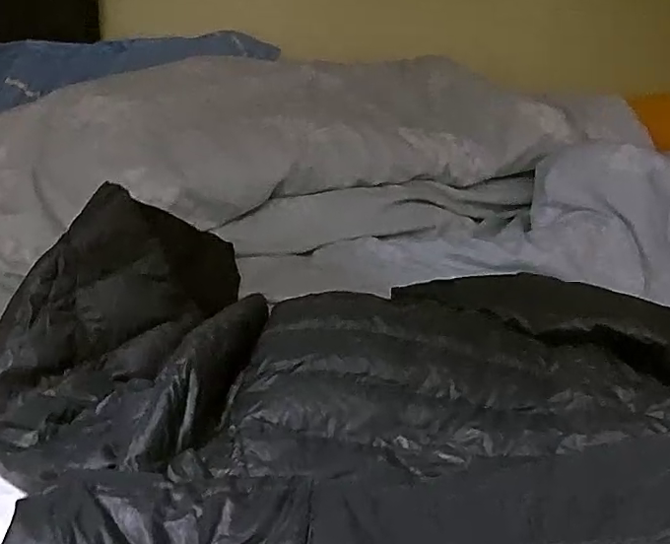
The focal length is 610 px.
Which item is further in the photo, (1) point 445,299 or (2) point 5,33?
(2) point 5,33

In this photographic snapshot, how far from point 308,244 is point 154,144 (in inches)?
8.56

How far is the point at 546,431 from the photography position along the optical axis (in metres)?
0.312

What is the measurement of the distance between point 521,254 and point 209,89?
45.3 centimetres

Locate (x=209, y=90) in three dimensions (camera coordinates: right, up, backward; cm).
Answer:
(-15.5, 25.0, -78.5)

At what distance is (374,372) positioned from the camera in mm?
334

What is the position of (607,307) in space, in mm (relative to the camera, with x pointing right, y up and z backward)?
(207, -15, -428)

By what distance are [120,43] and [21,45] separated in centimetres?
18.8

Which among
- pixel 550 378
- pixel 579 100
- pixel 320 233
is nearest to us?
pixel 550 378

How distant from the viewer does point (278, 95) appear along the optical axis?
0.812m

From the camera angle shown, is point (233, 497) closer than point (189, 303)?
Yes

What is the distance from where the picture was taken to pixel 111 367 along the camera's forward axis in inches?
14.36

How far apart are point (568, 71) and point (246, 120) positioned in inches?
29.10

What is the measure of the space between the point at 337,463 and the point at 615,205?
1.948ft

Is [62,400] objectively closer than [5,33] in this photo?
Yes

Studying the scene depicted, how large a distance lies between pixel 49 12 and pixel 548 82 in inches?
37.36

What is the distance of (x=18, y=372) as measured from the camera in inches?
12.90

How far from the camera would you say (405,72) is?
976 mm

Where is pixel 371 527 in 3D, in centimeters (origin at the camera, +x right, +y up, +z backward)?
(1.3, -7.4, -16.9)

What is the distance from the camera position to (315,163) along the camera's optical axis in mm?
717

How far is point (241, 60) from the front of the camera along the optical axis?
34.50 inches

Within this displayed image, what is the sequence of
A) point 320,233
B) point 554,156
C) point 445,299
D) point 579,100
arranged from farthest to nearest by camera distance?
point 579,100 → point 554,156 → point 320,233 → point 445,299

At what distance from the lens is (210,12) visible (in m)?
1.067
